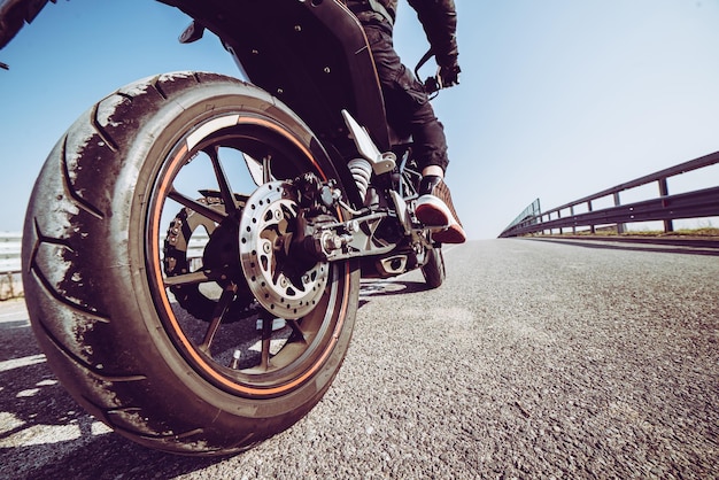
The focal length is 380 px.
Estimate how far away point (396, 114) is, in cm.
127.6
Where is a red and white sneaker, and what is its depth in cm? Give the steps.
Pixel: (439, 211)
Opposite edges: (424, 177), (453, 242)
Span in pixels = √((453 - 424)² + (242 - 177)²) = 71 px
Real span ≈ 22.5 cm
Distance from the camera = focal length · real span / span in pixels = 380 · 22.5 / 71 = 120.4 cm
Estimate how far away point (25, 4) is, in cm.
57.4
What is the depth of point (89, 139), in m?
0.55
